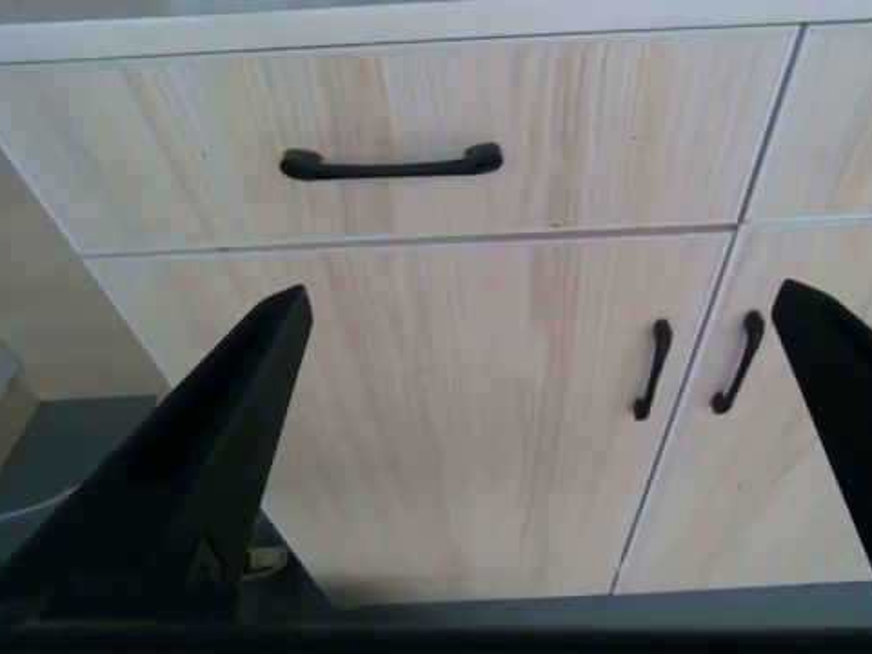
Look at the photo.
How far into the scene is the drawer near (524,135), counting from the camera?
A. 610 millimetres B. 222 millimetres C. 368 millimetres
C.
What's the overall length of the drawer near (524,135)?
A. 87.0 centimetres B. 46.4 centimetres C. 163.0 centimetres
B.
